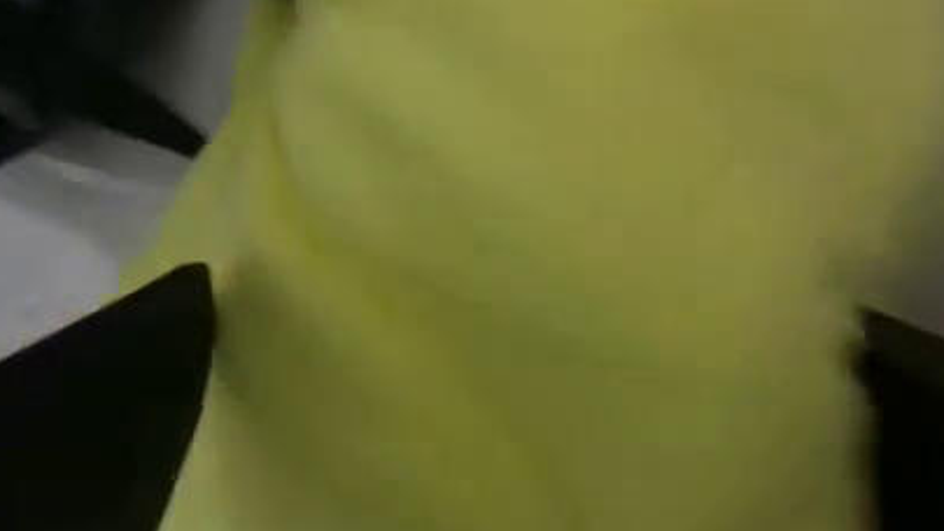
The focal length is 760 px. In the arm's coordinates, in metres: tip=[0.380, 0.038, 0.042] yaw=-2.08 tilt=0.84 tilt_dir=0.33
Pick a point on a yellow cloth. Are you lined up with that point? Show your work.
Yellow cloth: at (588, 178)
Spot straight below the gripper: (474, 286)
Error right in the picture ≈ 0.019 m
Error up in the picture ≈ 0.014 m
Picture right, in the arm's axes = (cos(yaw), sin(yaw)) = (cos(-2.08), sin(-2.08)) = (-0.487, -0.873)
Picture up, in the arm's axes = (-sin(yaw), cos(yaw)) = (0.873, -0.487)
Move = error right × picture right + error up × picture up = 0.019 × (-0.487, -0.873) + 0.014 × (0.873, -0.487) = (0.003, -0.023) m
Target = tip + move = (0.380, 0.038) + (0.003, -0.023) = (0.383, 0.015) m
Distance to move = √(0.003² + (-0.023)²) = 0.023 m
Lined up (within 0.02 m)? 0.023 ≥ 0.02, so no
